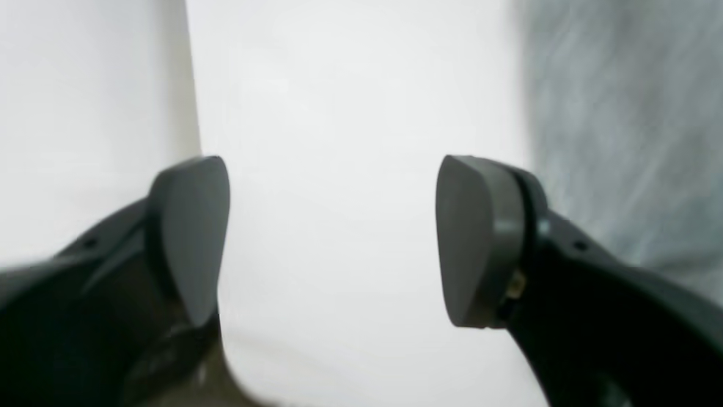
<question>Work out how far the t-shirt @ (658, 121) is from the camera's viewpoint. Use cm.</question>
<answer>About 21.1 centimetres.</answer>
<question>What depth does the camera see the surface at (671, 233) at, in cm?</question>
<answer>About 21.2 centimetres.</answer>
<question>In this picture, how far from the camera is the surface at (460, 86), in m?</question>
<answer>About 0.259 metres.</answer>
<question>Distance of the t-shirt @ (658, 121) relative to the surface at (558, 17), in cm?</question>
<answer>About 7.8 centimetres.</answer>
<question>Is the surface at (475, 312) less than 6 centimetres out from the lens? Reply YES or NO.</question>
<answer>NO.</answer>
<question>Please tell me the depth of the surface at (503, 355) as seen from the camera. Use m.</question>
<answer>About 0.259 metres.</answer>
